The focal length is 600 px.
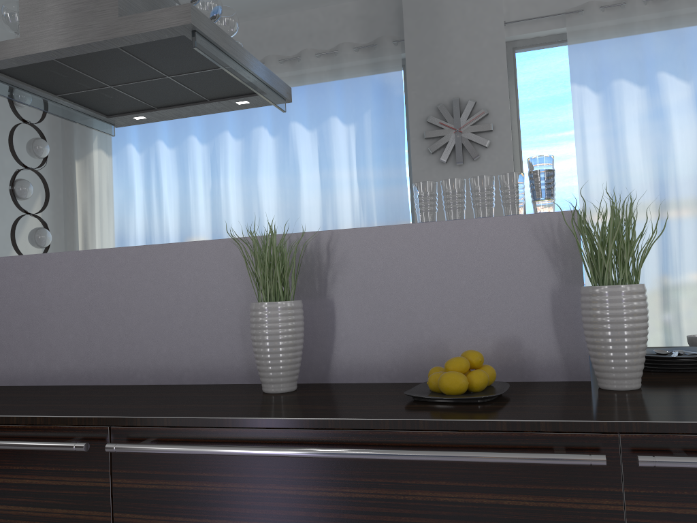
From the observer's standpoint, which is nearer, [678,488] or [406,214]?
[678,488]

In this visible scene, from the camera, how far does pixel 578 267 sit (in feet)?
5.18

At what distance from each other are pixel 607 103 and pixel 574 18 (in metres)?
0.69

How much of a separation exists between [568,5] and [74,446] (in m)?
4.50

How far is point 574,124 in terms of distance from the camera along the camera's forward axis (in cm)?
441

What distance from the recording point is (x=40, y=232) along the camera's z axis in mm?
4470

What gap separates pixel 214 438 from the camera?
1334mm

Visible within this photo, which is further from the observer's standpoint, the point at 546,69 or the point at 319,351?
the point at 546,69

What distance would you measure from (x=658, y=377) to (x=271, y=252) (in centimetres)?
112

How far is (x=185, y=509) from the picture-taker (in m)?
1.35

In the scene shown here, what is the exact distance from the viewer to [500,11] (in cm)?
448

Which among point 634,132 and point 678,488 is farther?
point 634,132

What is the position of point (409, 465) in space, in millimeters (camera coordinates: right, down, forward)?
(122, 409, 1212)

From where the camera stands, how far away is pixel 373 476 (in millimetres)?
1232

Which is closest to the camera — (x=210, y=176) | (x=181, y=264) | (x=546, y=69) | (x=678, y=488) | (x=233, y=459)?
(x=678, y=488)

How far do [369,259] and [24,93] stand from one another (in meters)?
1.76

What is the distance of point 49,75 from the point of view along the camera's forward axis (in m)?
2.41

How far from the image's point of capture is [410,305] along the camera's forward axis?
170 centimetres

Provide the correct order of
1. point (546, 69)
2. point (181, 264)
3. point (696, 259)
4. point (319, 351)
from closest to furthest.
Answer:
1. point (319, 351)
2. point (181, 264)
3. point (696, 259)
4. point (546, 69)

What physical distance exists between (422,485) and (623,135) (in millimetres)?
3853

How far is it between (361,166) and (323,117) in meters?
0.53

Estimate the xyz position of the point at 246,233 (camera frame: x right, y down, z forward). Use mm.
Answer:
(-857, -231, 5052)

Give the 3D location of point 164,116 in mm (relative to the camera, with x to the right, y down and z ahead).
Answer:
(-914, -718, 2996)
